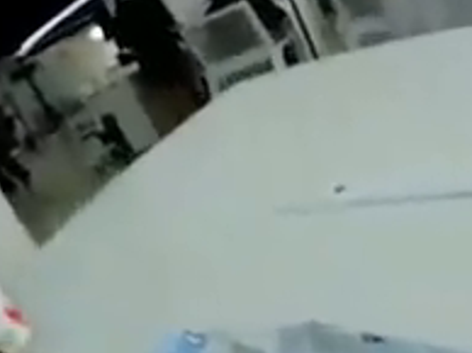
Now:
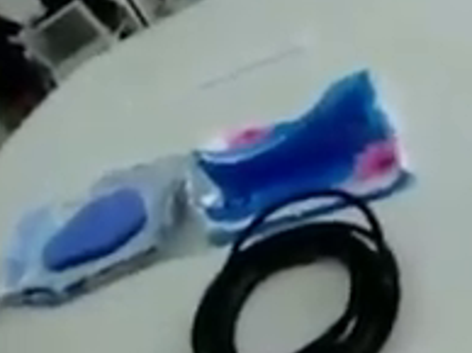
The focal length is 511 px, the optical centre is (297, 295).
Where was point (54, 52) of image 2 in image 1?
[212, 49]
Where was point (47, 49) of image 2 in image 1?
[205, 45]
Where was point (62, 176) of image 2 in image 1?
[224, 258]
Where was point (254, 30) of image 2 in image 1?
out of view
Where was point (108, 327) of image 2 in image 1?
out of view
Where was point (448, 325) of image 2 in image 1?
out of view
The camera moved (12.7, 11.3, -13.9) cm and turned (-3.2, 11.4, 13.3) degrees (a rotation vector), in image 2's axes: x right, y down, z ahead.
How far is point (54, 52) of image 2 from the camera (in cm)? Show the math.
Same point in image 1: (212, 49)
Lens distortion: too large to triangulate
Estimated depth: about 256.1 cm
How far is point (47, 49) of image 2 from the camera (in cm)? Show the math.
Same point in image 1: (205, 45)
Lens distortion: too large to triangulate
Estimated depth: about 255.4 cm
